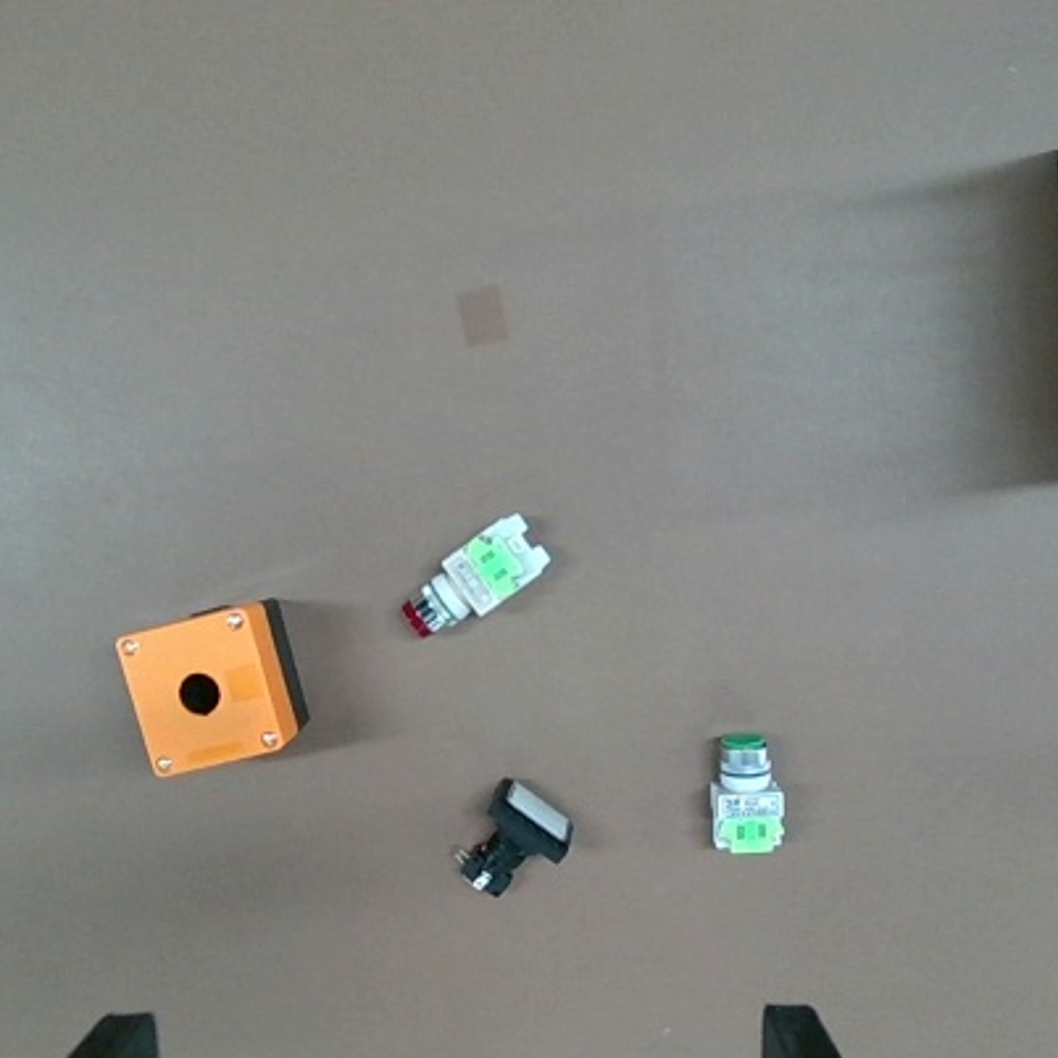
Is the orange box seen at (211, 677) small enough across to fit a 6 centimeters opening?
no
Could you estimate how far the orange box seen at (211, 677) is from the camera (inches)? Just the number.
20.7
